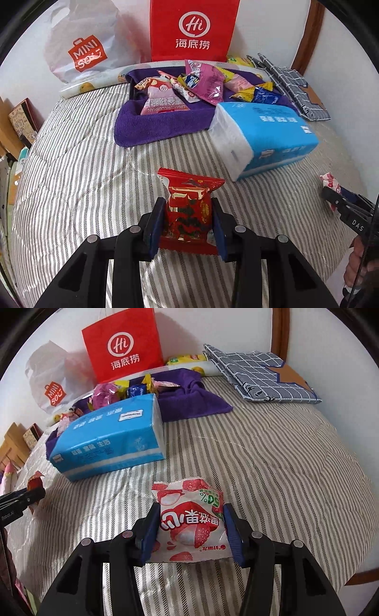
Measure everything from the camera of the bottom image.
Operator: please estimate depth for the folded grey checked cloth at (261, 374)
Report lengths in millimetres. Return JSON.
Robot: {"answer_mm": 289}
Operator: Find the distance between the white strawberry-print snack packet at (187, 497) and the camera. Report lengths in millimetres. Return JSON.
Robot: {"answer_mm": 106}
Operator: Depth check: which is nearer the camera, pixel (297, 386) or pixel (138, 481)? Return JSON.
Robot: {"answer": "pixel (138, 481)"}
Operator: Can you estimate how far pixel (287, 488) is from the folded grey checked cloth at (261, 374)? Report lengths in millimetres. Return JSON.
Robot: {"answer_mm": 317}
